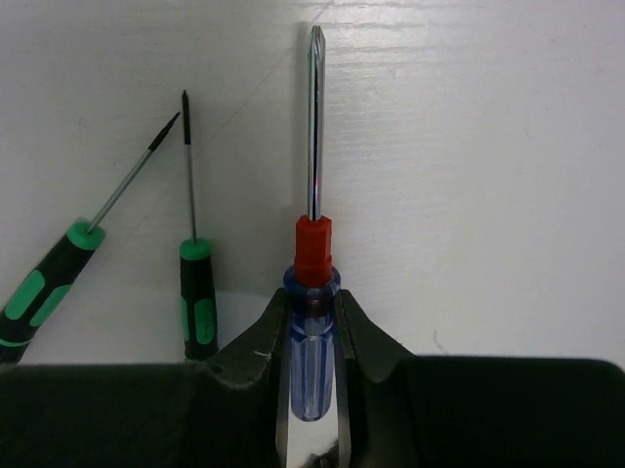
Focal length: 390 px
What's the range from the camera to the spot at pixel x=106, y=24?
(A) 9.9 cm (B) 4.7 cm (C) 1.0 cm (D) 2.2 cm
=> A
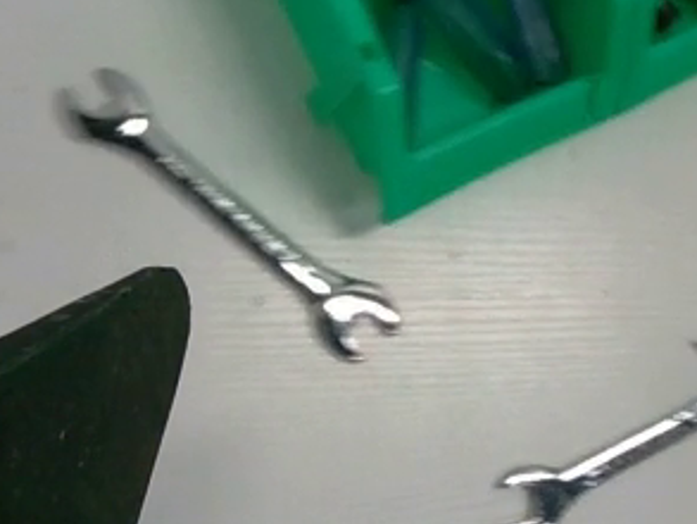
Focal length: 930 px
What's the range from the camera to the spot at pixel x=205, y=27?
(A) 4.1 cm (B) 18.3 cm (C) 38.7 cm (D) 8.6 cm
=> C
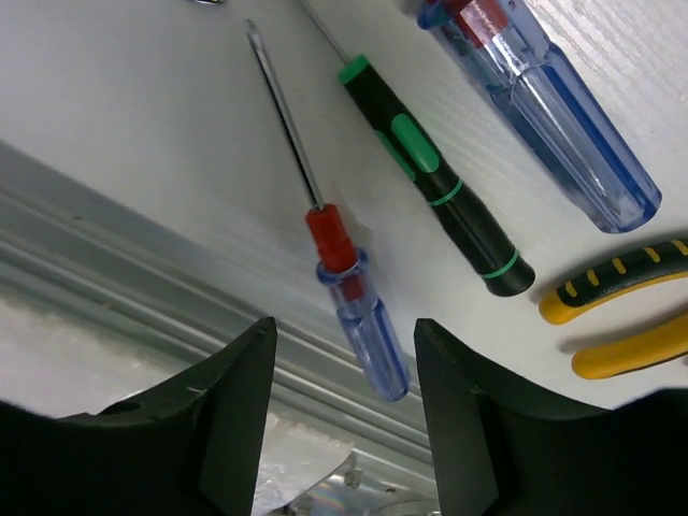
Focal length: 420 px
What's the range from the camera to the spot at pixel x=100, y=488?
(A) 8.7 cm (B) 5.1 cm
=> B
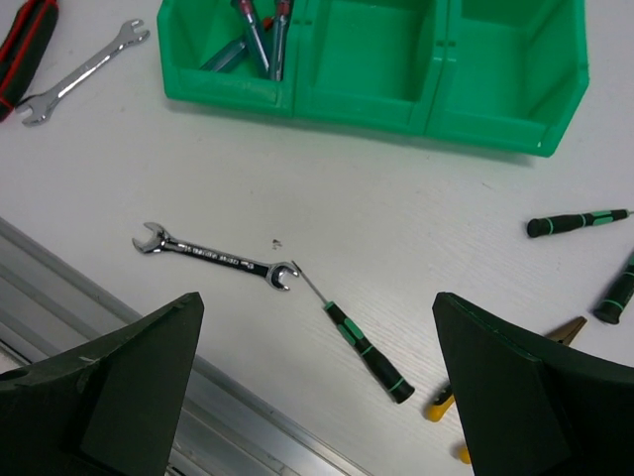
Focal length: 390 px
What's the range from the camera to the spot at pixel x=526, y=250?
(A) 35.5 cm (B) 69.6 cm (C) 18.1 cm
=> A
